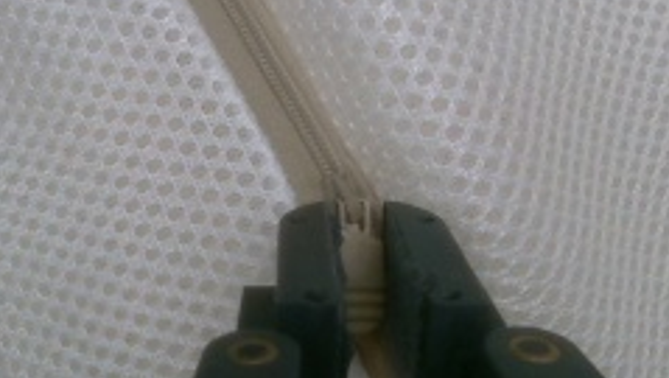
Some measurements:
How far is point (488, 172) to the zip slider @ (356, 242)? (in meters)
Approximately 0.043 meters
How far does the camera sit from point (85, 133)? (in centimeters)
Approximately 9.6 centimeters
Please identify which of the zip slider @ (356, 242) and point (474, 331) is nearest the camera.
Point (474, 331)
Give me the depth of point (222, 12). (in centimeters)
Approximately 10.5 centimeters
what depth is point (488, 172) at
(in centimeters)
Approximately 12.5 centimeters
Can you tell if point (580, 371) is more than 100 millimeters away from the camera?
No
